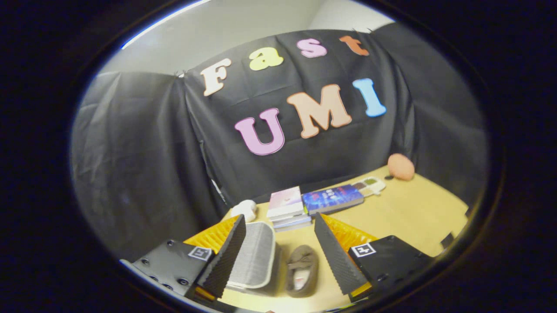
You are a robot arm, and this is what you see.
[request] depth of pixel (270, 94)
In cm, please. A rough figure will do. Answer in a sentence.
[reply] In this image, the depth of pixel (270, 94) is roughly 83 centimetres.
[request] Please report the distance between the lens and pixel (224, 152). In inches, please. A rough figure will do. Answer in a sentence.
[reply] The depth of pixel (224, 152) is 38 inches.
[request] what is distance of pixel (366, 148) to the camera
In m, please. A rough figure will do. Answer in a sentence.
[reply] Pixel (366, 148) appears at a camera distance of 0.87 metres.
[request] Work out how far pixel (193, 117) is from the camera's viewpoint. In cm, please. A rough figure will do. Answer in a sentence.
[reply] Pixel (193, 117) is at a depth of 89 centimetres.
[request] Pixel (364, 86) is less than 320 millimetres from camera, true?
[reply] no
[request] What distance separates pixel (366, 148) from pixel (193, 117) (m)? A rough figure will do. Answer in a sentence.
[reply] Going straight from pixel (366, 148) to pixel (193, 117) covers 1.29 metres.
